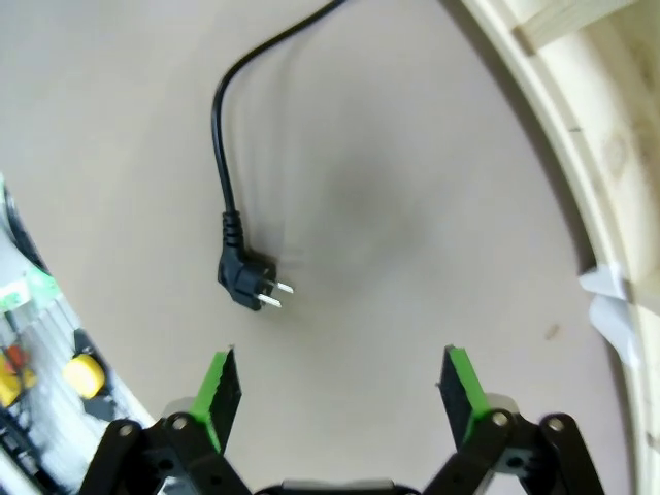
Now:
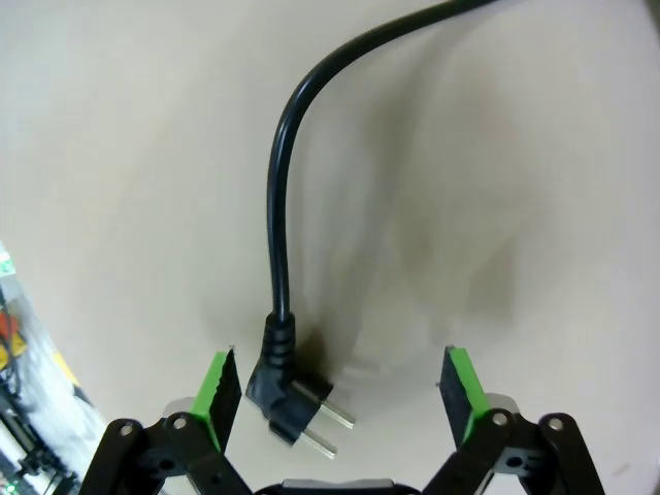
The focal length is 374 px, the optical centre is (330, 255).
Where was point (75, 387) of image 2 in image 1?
[85, 401]
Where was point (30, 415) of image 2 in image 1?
[42, 456]
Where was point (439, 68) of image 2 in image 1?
[299, 63]
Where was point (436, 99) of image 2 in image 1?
[300, 79]
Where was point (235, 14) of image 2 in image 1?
[188, 58]
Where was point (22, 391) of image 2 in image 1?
[33, 428]
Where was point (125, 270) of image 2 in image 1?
[132, 224]
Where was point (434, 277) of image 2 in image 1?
[321, 178]
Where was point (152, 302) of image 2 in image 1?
[151, 242]
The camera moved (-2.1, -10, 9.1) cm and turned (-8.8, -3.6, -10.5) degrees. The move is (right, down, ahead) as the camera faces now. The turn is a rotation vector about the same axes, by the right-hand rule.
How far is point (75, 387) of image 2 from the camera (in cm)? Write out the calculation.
In image 1: (85, 401)
Lens distortion: too large to triangulate
Estimated depth ≈ 40.4 cm
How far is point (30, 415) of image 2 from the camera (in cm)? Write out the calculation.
In image 1: (42, 456)
Lens distortion: too large to triangulate
Estimated depth ≈ 51.7 cm
